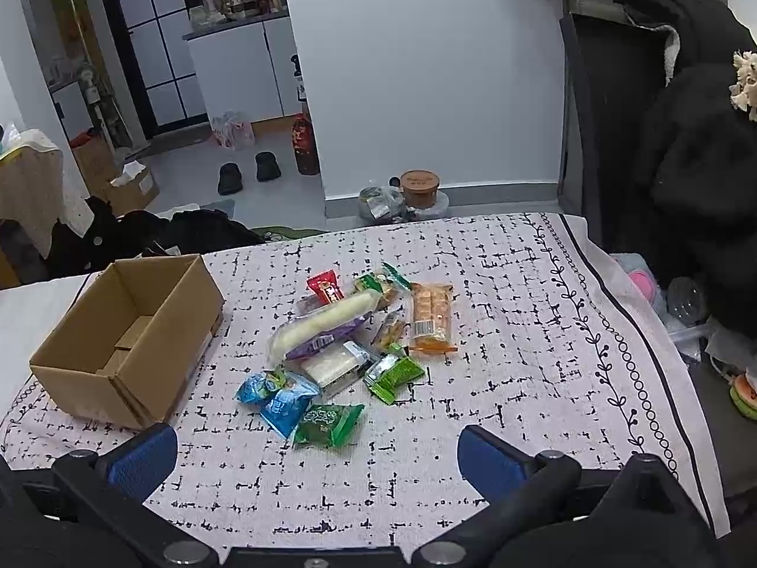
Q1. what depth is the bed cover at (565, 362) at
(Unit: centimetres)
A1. I'd say 39 cm.

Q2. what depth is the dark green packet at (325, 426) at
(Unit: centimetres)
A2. I'd say 38 cm.

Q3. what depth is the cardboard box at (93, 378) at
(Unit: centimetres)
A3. I'd say 38 cm.

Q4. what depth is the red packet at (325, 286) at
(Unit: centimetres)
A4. I'd say 51 cm.

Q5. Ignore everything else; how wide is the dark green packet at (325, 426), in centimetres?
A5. My estimate is 5 cm.

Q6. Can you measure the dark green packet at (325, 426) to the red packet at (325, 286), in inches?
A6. Somewhere around 7 in.

